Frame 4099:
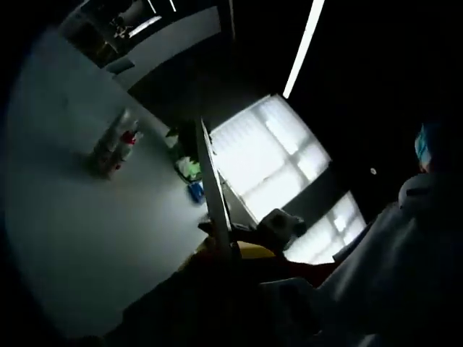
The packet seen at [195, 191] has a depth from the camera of 0.9 m.
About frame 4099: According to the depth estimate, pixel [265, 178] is 2.6 m from the camera.
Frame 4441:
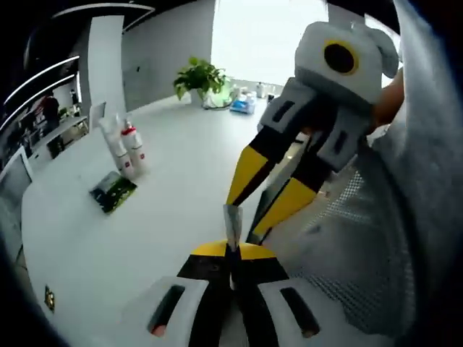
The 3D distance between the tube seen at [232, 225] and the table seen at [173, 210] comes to 0.2 m.
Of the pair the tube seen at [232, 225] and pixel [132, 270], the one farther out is pixel [132, 270].
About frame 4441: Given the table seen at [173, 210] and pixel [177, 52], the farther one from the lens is pixel [177, 52].
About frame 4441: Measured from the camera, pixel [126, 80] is 2.3 m away.
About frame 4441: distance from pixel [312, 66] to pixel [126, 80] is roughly 3.9 m
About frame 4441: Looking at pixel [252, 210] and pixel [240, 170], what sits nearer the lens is pixel [240, 170].
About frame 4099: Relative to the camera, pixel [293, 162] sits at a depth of 2.6 m.
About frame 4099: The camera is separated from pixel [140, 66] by 1.9 m.
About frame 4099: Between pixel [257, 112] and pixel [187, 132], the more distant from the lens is pixel [257, 112].
